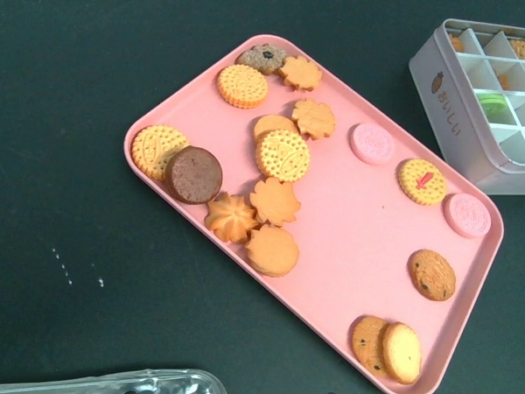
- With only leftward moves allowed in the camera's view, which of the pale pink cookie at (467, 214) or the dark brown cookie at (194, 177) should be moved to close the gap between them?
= the pale pink cookie
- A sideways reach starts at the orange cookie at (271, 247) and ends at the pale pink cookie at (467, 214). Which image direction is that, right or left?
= right
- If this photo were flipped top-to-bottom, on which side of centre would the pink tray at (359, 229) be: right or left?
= right
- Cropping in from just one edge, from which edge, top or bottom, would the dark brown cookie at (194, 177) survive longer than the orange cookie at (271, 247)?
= bottom
